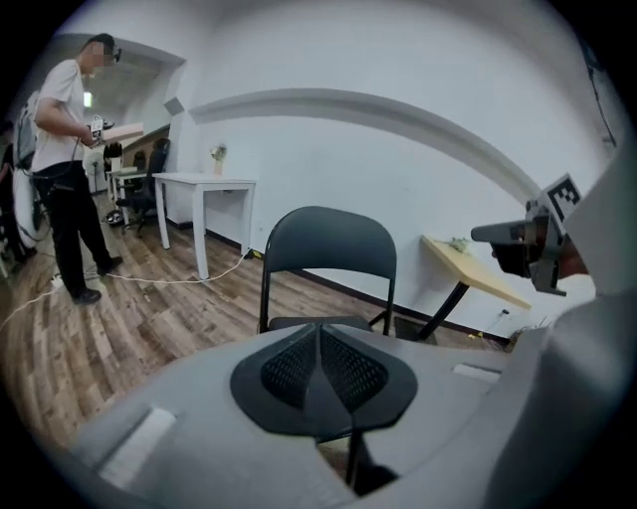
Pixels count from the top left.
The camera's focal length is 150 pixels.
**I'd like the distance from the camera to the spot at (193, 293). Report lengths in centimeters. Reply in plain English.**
Around 89.4 centimetres.

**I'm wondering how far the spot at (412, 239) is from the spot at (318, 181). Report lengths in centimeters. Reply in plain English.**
Estimated: 82.4 centimetres.

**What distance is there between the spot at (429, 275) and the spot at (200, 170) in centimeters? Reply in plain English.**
Roughly 257.2 centimetres in a straight line.

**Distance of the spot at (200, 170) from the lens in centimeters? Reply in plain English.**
The spot at (200, 170) sits about 136.4 centimetres away.

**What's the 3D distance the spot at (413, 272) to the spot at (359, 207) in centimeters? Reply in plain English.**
About 67.5 centimetres.

